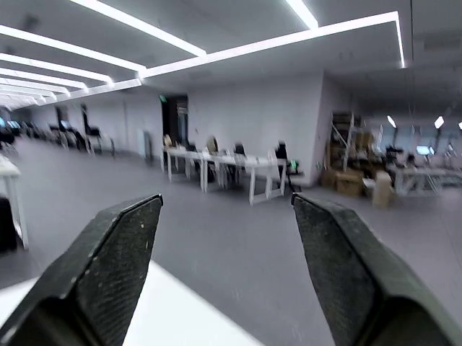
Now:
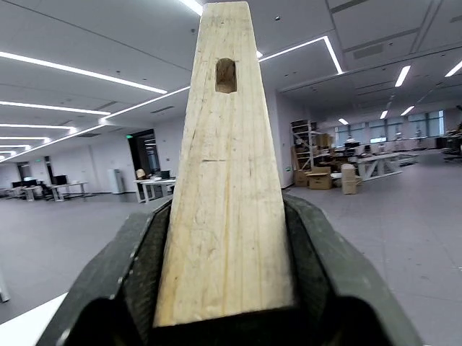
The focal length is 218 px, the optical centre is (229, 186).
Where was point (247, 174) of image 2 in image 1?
moved
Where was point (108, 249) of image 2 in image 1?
on the gripper
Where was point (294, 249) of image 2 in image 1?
on the gripper
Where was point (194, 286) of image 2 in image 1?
out of view
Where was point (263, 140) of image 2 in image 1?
moved
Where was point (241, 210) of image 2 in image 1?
moved
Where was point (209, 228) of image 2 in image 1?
out of view
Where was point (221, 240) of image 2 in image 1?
out of view
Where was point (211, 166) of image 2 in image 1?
out of view
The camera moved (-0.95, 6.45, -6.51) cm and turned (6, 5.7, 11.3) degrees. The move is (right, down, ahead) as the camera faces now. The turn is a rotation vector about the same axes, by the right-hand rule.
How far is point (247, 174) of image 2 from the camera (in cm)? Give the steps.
Match in image 1: it moved, so can't triangulate
Estimated depth ≈ 8.8 cm
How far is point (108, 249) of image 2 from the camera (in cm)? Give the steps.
Match in image 1: it moves with the camera, so can't triangulate
Estimated depth ≈ 6.0 cm
